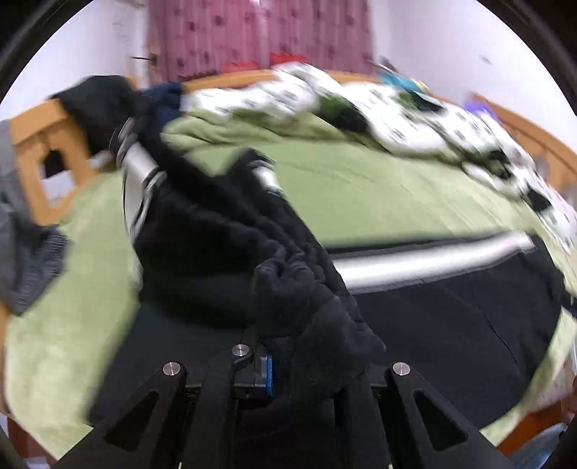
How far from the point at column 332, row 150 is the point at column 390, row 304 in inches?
20.6
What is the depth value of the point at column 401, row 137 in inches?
22.0
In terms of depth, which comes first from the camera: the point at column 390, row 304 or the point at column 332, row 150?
point at column 390, row 304
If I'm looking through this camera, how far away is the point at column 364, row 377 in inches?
2.4
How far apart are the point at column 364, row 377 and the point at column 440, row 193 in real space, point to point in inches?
21.8
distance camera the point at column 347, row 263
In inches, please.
10.0
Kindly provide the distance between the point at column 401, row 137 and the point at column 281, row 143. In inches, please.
15.1
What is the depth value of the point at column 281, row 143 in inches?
25.4
